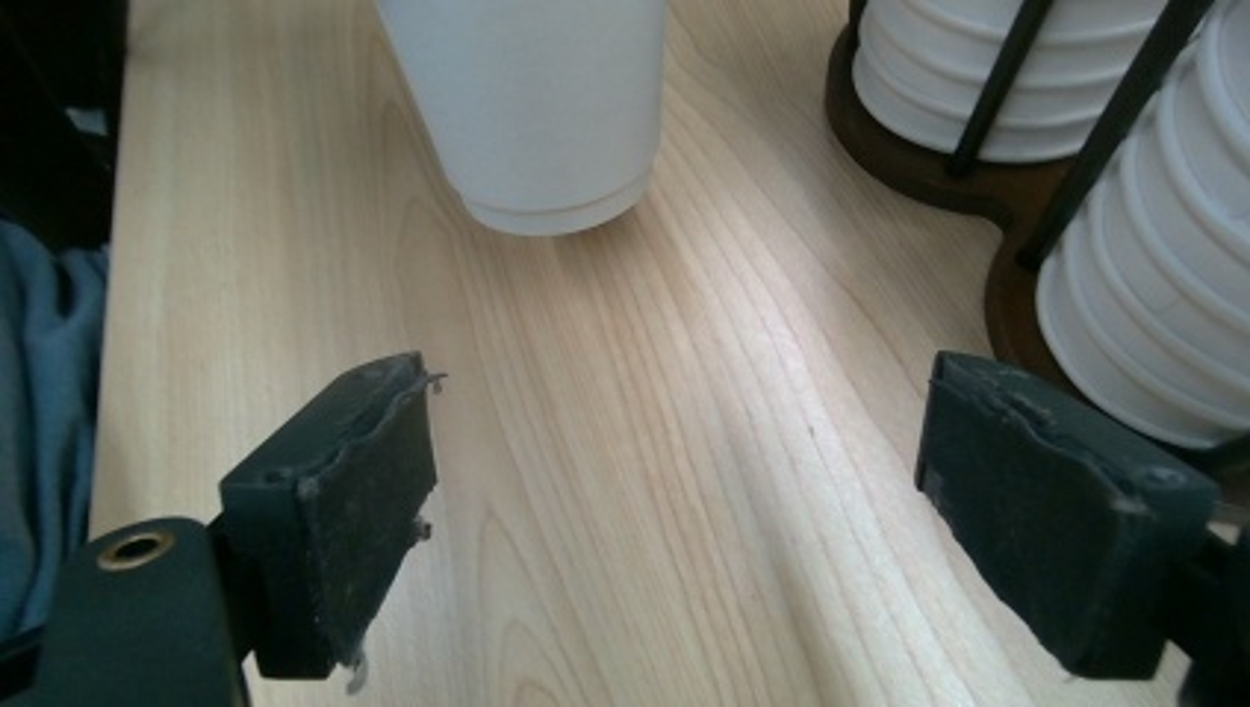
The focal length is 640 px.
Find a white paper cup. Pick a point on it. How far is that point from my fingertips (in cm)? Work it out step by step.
Where the fingertips would meet: at (674, 390), depth ≈ 11.2 cm
White paper cup: at (535, 72), depth ≈ 14.8 cm
Ahead = object depth - fingertip depth = 14.8 - 11.2 = 3.6 cm
Right of the fingertips ≈ -2.9 cm
Down from the fingertips ≈ -7.2 cm
Straight-line distance = √(ahead² + right² + down²) = √(3.6² + (-2.9)² + (-7.2)²) = 8.6 cm
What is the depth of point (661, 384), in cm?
19.3
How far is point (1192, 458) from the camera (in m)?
0.147
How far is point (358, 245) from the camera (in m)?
0.238
